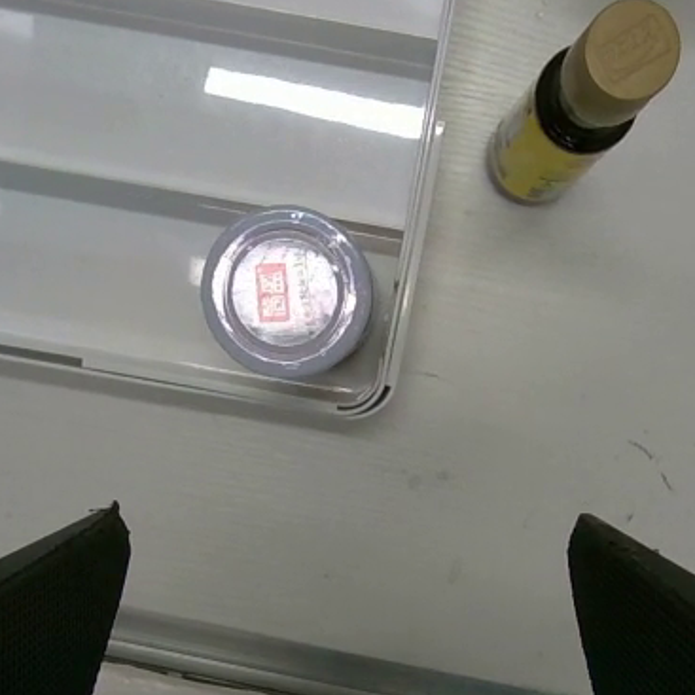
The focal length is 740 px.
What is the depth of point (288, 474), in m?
0.385
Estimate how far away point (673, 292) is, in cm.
36.6
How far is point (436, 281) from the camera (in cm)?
36.7
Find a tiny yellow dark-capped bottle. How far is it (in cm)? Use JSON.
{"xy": [593, 88], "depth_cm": 21.2}
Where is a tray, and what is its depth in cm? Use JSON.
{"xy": [38, 152], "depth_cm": 35.4}
